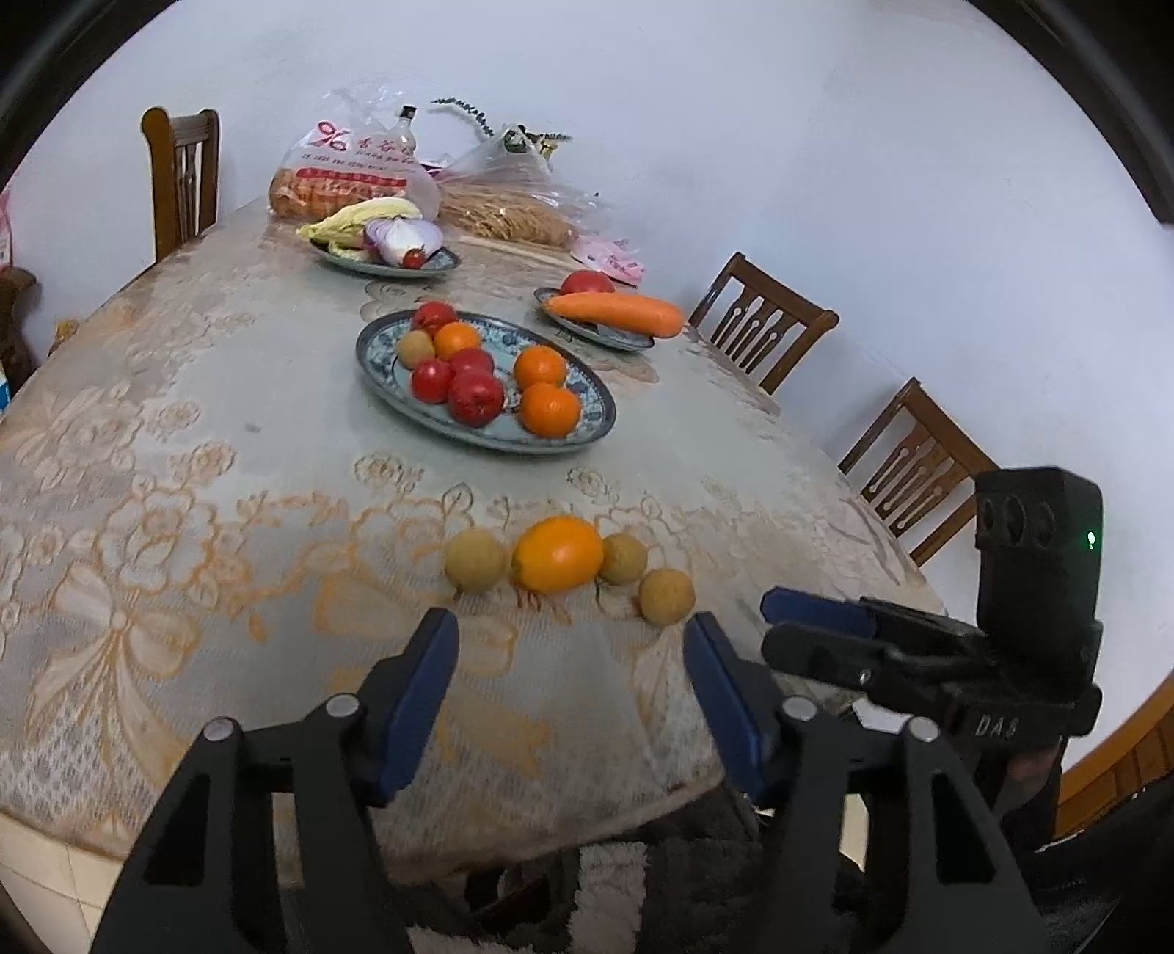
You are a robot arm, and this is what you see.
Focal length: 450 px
viewer distance to the loose orange: 7 inches.
Distance (the fruit plate @ column 382, row 371, the loose orange @ column 555, row 555): 6 inches.
